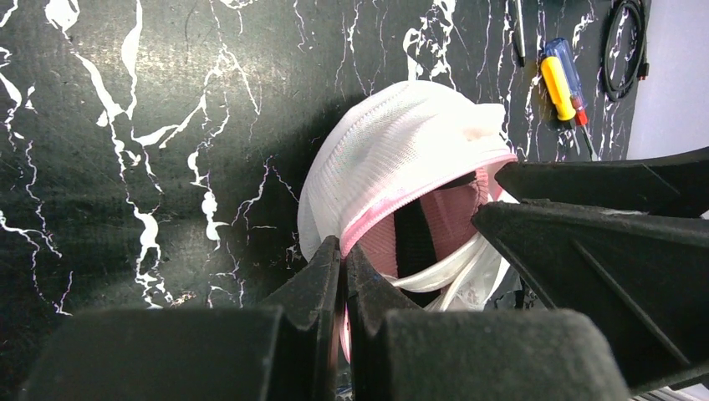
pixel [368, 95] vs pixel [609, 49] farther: pixel [609, 49]
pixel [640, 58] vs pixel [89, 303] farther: pixel [640, 58]
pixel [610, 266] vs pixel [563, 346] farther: pixel [610, 266]
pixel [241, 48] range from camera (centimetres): 20.4
